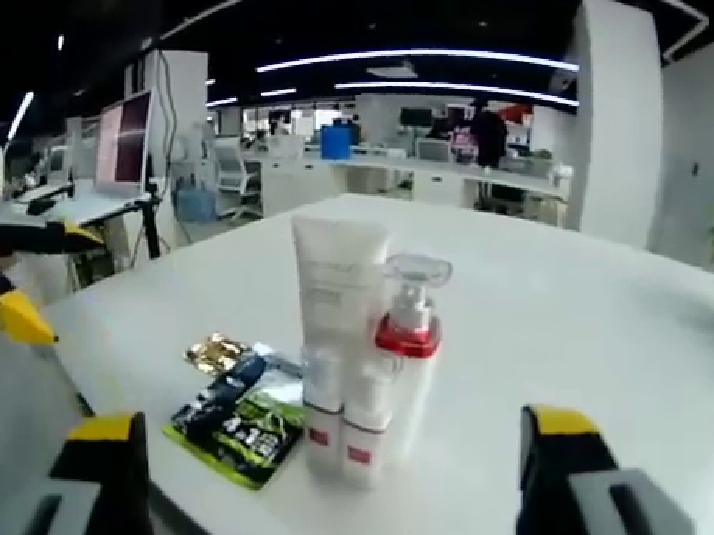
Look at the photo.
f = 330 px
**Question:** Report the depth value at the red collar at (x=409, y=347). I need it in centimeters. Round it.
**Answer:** 18 centimeters

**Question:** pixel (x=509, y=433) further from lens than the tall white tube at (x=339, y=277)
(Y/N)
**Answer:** Y

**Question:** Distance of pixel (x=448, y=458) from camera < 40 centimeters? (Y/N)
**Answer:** Y

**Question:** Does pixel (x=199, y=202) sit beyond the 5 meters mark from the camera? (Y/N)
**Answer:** N

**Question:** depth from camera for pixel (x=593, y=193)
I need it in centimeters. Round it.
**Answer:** 205 centimeters

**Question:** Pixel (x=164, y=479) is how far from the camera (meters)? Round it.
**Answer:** 0.18 meters

